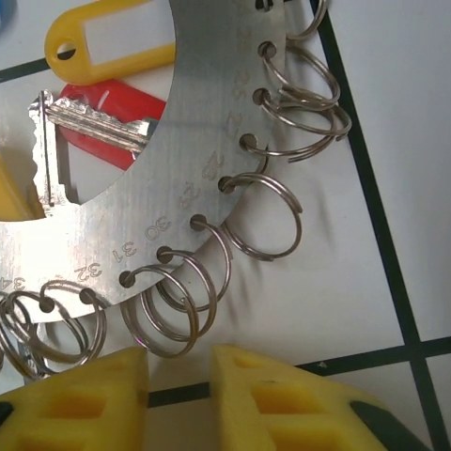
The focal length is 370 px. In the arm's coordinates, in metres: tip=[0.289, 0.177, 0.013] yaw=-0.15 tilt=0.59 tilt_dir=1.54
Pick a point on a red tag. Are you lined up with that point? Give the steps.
Red tag: pixel (112, 98)
Going straight down, the gripper lands at: (181, 362)
Error right in the picture ~ -0.017 m
Error up in the picture ~ 0.072 m
Picture right, in the arm's axes = (cos(yaw), sin(yaw)) = (cos(-0.15), sin(-0.15)) = (0.989, -0.149)
Picture up, in the arm's axes = (-sin(yaw), cos(yaw)) = (0.149, 0.989)
Move = error right * picture right + error up * picture up = -0.017 * (0.989, -0.149) + 0.072 * (0.149, 0.989) = (-0.006, 0.074) m
New position = tip + move = (0.289, 0.177) + (-0.006, 0.074) = (0.283, 0.251) m
Distance to move = sqrt((-0.006)**2 + 0.074**2) = 0.074 m
Lined up (within 0.02 m)? 0.074 >= 0.02, so no
